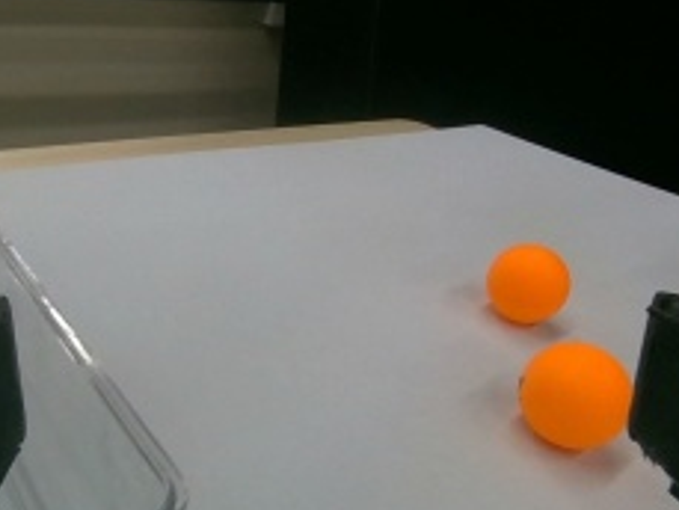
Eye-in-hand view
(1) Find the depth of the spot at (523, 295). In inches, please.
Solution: ~12.8 inches
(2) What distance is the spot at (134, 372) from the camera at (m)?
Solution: ~0.247 meters
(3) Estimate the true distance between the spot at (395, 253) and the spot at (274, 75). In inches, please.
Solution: ~64.1 inches
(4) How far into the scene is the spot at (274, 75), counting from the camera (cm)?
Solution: ~191.8 centimeters
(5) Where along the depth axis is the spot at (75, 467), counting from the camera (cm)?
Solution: ~14.9 centimeters
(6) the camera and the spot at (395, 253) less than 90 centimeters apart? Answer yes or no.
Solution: yes
